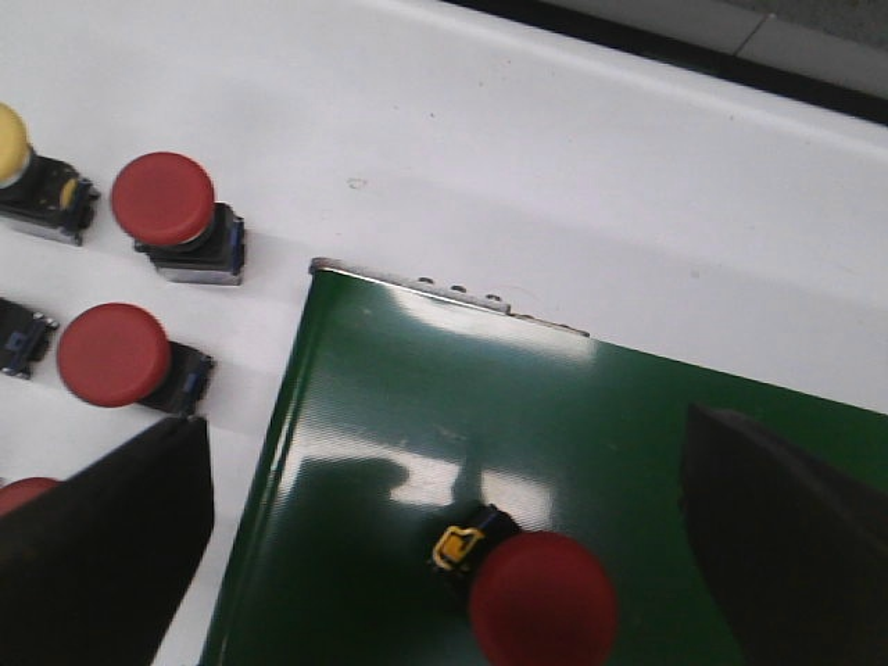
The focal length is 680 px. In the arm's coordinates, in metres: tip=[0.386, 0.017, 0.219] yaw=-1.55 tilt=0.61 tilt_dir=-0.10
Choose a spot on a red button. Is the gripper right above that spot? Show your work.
Red button: pixel (115, 346)
Where the gripper would land: (399, 488)
Offset right in the picture: about -0.103 m
Offset up in the picture: about 0.047 m
Picture right, in the arm's axes = (cos(yaw), sin(yaw)) = (cos(-1.55), sin(-1.55)) = (0.021, -1.000)
Picture up, in the arm's axes = (-sin(yaw), cos(yaw)) = (1.000, 0.021)
Move = offset right * picture right + offset up * picture up = -0.103 * (0.021, -1.000) + 0.047 * (1.000, 0.021) = (0.045, 0.104) m
New position = tip + move = (0.386, 0.017) + (0.045, 0.104) = (0.431, 0.121) m
Length of the move = sqrt(0.045^2 + 0.104^2) = 0.113 m
Lined up (within 0.02 m)? 0.113 >= 0.02, so no
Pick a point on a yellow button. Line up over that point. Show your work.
Yellow button: pixel (14, 132)
Where the gripper would land: (399, 488)
Offset right in the picture: about -0.150 m
Offset up in the picture: about 0.126 m
Picture right, in the arm's axes = (cos(yaw), sin(yaw)) = (cos(-1.55), sin(-1.55)) = (0.021, -1.000)
Picture up, in the arm's axes = (-sin(yaw), cos(yaw)) = (1.000, 0.021)
Move = offset right * picture right + offset up * picture up = -0.150 * (0.021, -1.000) + 0.126 * (1.000, 0.021) = (0.123, 0.153) m
New position = tip + move = (0.386, 0.017) + (0.123, 0.153) = (0.509, 0.170) m
Length of the move = sqrt(0.123^2 + 0.153^2) = 0.196 m
Already lined up (within 0.02 m)? 0.196 >= 0.02, so no
